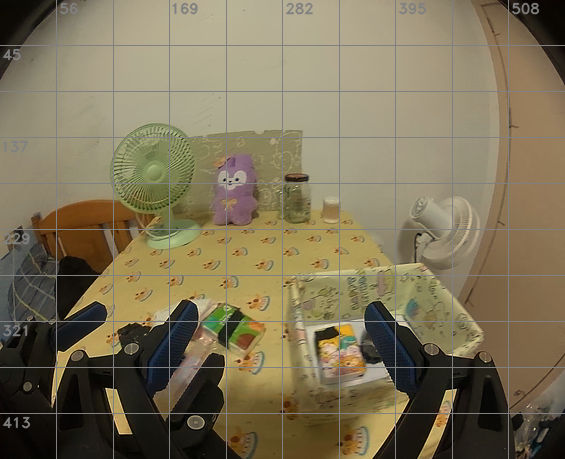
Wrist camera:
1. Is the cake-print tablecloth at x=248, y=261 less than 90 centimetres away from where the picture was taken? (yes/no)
Yes
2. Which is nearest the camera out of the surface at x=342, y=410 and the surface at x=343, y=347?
The surface at x=342, y=410
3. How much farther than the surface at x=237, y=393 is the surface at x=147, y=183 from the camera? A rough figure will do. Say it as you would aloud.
Twenty centimetres
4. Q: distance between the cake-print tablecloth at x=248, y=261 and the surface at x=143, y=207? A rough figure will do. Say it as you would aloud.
Twenty-eight centimetres
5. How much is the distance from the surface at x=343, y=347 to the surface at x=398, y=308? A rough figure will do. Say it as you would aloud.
Thirteen centimetres
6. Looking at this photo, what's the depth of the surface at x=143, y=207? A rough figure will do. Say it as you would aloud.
Forty-four centimetres
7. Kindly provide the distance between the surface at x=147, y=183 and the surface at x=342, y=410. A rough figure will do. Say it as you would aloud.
Fifty-two centimetres
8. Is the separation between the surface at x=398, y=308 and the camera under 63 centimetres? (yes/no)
Yes
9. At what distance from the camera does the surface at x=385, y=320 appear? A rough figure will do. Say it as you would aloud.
Nine centimetres
